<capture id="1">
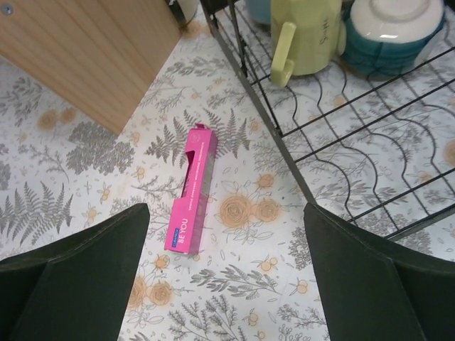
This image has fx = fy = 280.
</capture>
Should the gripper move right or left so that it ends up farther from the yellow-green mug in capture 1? left
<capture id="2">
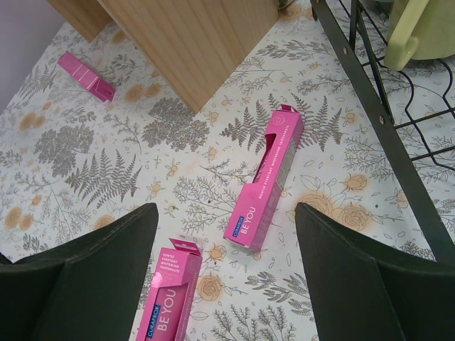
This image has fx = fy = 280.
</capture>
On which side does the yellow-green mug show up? right
